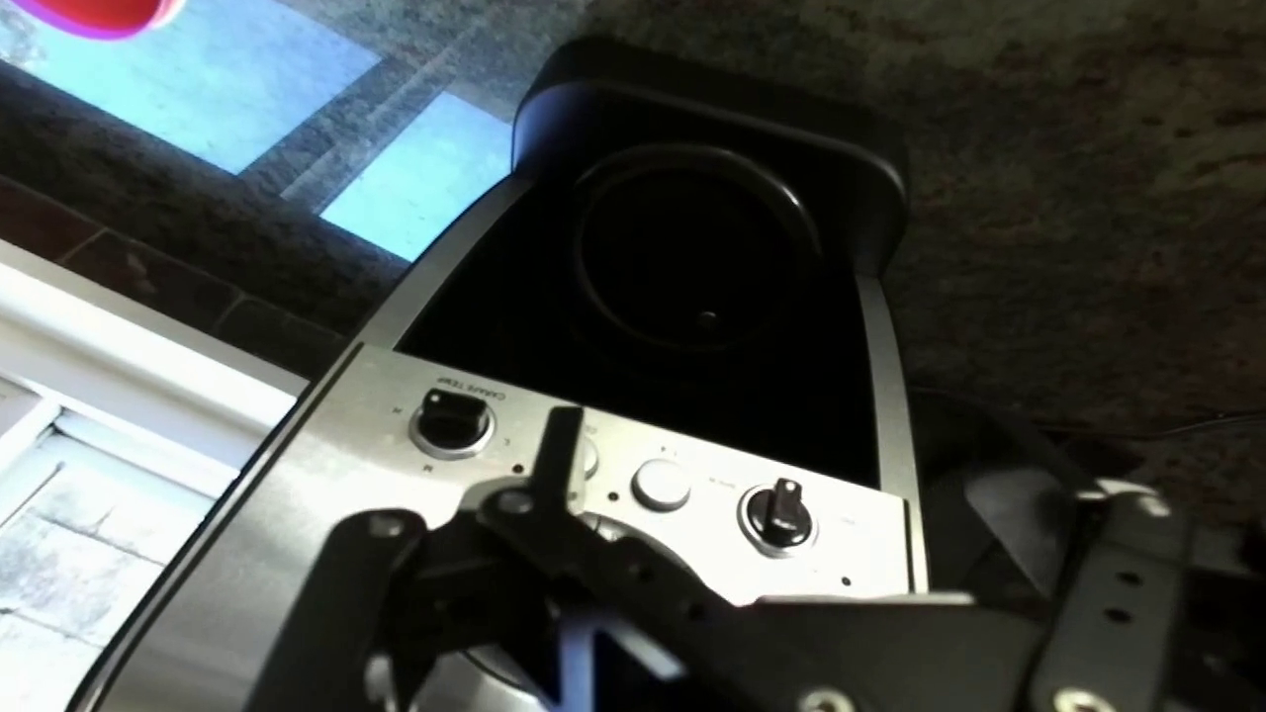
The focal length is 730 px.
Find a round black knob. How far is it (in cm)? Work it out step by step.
Position in the image: (779, 520)
Endpoints: (769, 489), (788, 546)
Size in pixels = √((788 - 769)² + (546 - 489)²) = 60 px
Physical size ≈ 1.4 cm
Distance from the camera = focal length × physical size / size in pixels = 730 × 1.4 / 60 = 17.0 cm
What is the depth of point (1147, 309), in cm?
38.7
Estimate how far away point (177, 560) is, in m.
0.155
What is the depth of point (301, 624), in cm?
8.8
